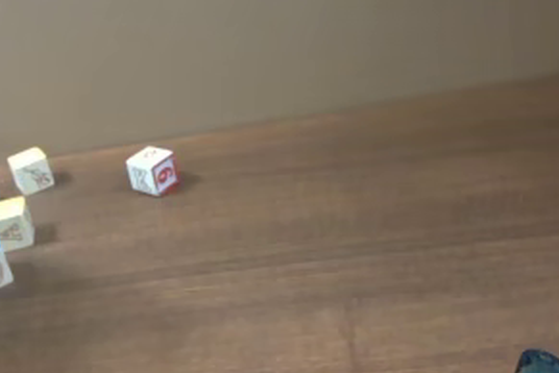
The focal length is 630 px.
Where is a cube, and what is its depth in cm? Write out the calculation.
Position in the image: (152, 164)
Edge pixels: (147, 147), (157, 195)
Size in pixels = sqrt((157 - 147)^2 + (195 - 147)^2) = 49 px
Real size ≈ 4.3 cm
Distance = focal length * real size / size in pixels = 630 * 4.3 / 49 = 55.3 cm
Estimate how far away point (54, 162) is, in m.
0.625
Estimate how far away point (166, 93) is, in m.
0.621
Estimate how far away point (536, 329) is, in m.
0.330
